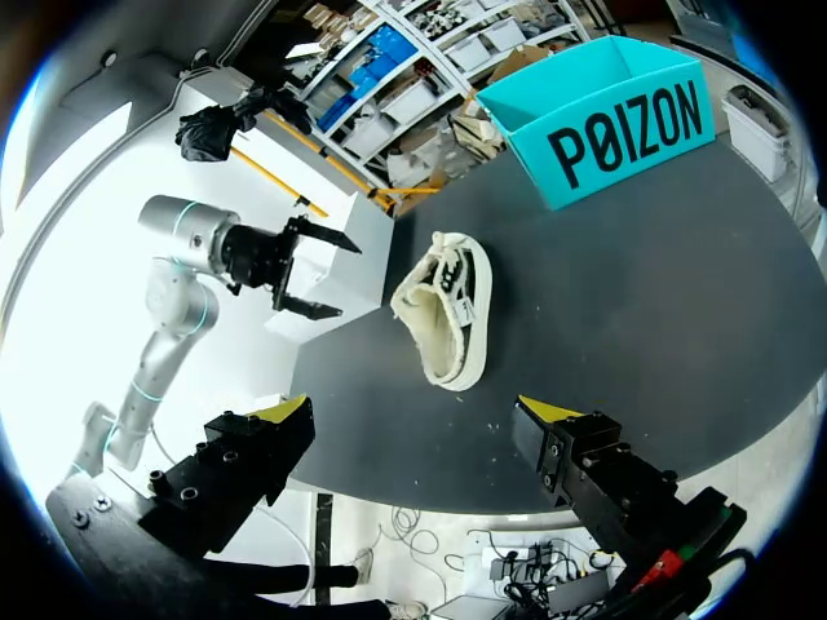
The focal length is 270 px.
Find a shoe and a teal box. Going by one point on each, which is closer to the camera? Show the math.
Shoe: at (441, 277), depth ≈ 35.6 cm
Teal box: at (592, 115), depth ≈ 23.4 cm
Depths: 23.4 < 35.6
Answer: teal box
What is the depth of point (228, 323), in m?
1.326
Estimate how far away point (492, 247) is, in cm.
44.4
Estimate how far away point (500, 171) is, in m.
0.526
